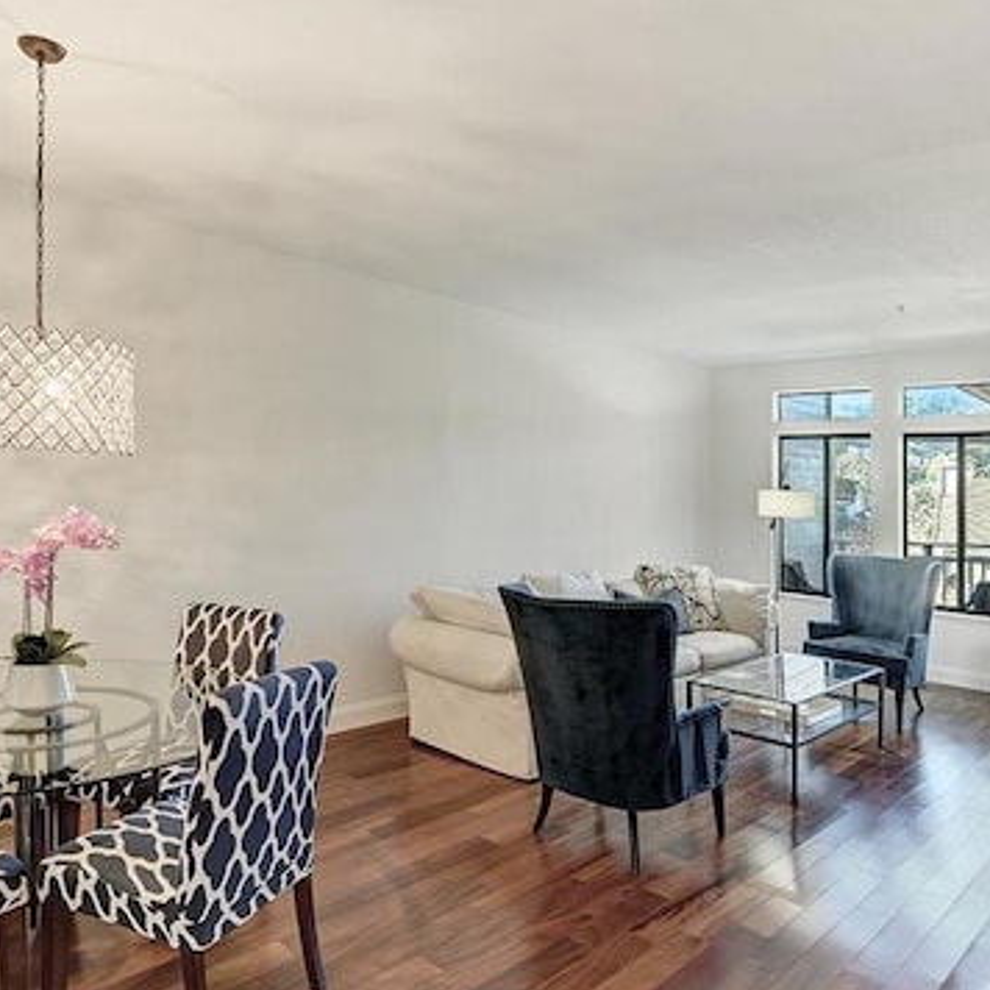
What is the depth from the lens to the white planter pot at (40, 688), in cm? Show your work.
Edge pixels: (4, 689), (76, 689)
True size parallel to the image plane ≈ 21.5 cm
Size in pixels = 76 − 4 = 72 px
Focal length ≈ 860 px
Distance from the camera = focal length × true size ÷ size in pixels = 860 × 21.5 ÷ 72 = 256.8 cm
